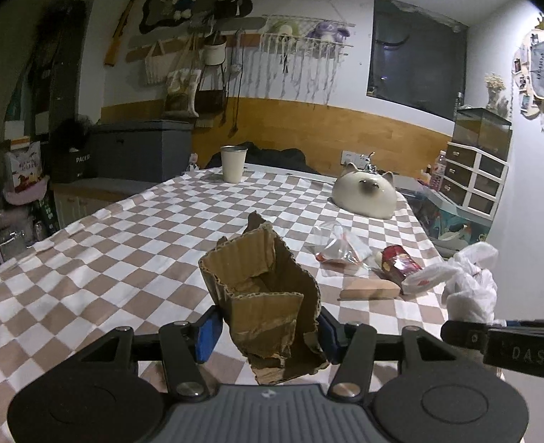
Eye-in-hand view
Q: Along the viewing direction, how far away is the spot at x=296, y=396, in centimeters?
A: Around 5cm
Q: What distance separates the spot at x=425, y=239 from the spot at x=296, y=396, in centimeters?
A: Around 58cm
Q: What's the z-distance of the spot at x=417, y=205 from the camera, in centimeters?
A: Around 121cm
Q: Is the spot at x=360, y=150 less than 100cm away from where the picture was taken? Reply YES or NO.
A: NO
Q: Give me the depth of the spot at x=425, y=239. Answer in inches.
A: Around 21in
